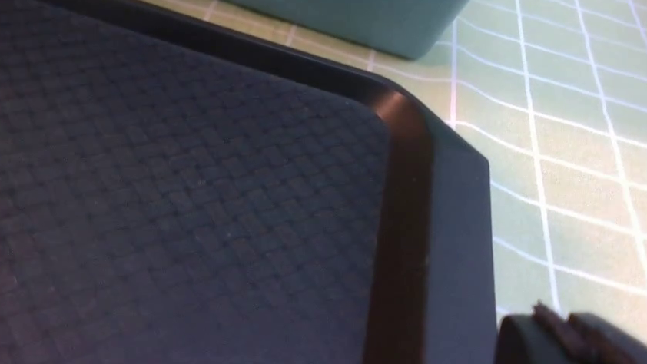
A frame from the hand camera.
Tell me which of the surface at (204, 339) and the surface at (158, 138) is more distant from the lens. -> As for the surface at (204, 339) and the surface at (158, 138), the farther away is the surface at (158, 138).
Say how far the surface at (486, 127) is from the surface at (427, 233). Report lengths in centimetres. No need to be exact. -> A string stretched from the surface at (486, 127) to the surface at (427, 233) would measure 13 cm.
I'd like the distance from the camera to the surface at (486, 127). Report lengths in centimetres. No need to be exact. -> The picture puts the surface at (486, 127) at a depth of 38 cm.
